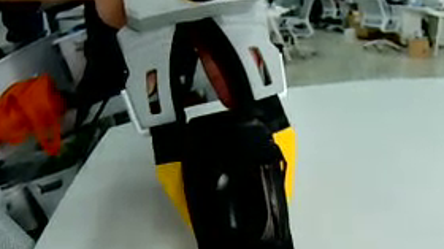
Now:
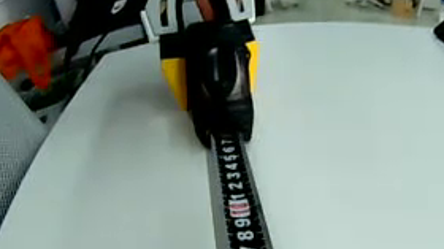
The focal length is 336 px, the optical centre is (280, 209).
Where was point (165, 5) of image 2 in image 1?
[155, 81]
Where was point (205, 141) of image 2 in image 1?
out of view
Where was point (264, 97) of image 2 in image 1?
[300, 206]
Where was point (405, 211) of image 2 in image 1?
out of view
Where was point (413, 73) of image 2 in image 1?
out of view
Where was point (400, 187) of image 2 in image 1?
out of view
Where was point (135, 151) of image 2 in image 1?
out of view
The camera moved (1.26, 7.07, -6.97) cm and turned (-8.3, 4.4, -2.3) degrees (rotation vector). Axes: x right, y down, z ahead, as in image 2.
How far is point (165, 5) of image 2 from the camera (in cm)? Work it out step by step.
Same point in image 1: (155, 81)
Lens distortion: too large to triangulate
Depth by eye ≈ 24.8 cm
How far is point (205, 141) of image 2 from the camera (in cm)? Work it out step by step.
Same point in image 1: out of view, so can't triangulate
Depth by eye ≈ 24.8 cm
